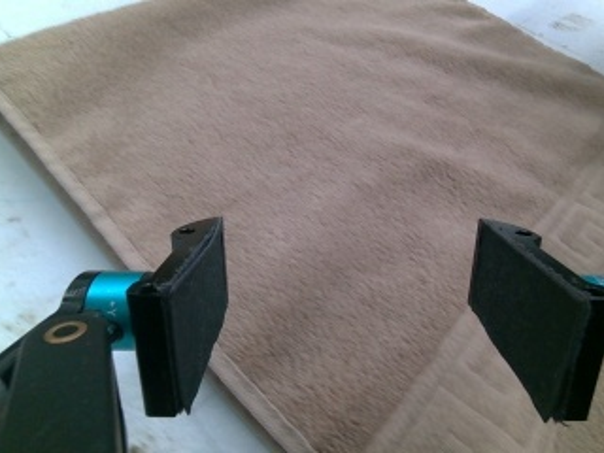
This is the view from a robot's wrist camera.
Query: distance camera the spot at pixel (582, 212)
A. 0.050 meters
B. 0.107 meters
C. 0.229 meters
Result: C.
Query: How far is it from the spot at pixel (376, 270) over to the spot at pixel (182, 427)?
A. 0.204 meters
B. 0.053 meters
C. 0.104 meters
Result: C.
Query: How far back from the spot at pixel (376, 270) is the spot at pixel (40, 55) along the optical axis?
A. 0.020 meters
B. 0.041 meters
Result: B.
